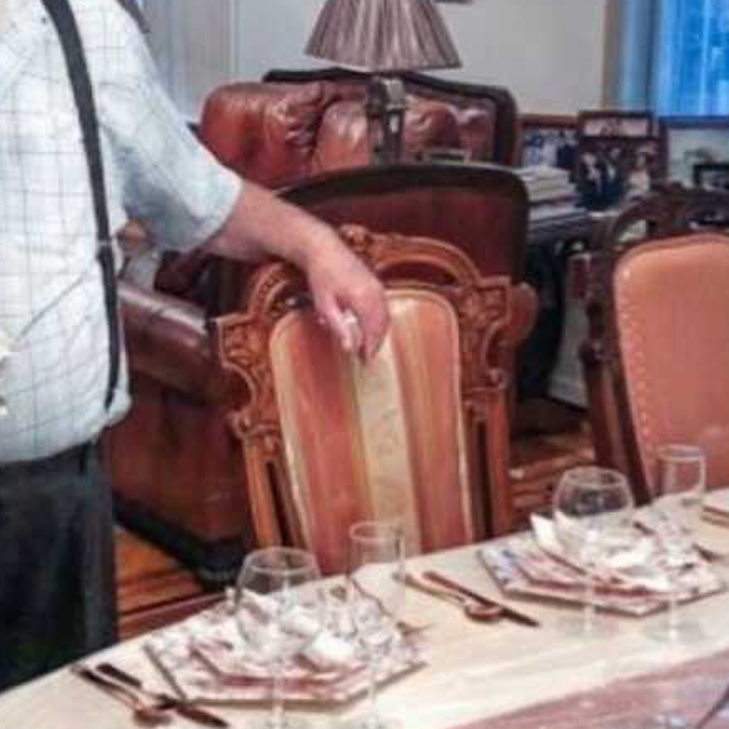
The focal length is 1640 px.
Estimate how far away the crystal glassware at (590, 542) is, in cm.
170.7
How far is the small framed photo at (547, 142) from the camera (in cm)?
490.2
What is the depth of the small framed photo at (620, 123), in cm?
460.9
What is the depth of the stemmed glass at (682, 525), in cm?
175.8
